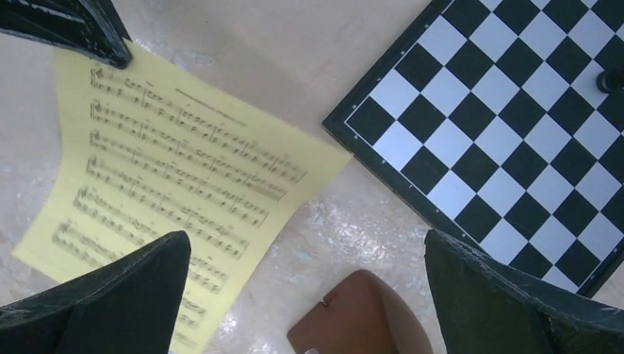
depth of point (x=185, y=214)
The camera is 37.7 cm from point (x=185, y=214).
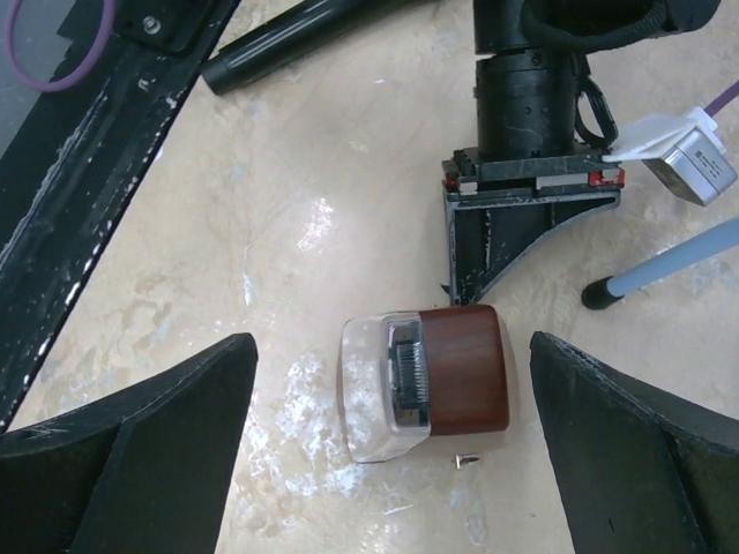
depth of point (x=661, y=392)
The camera is 9.5 cm from point (x=661, y=392).
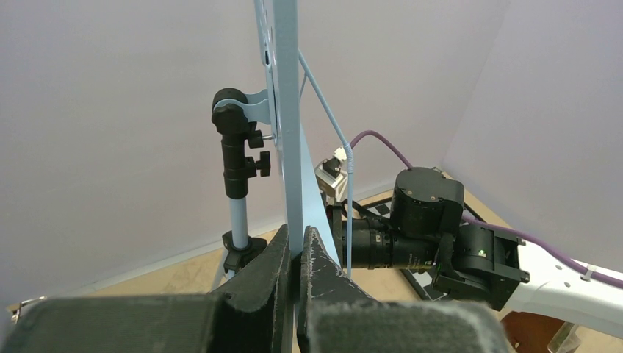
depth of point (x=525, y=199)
The camera is 85.9 cm from point (x=525, y=199).
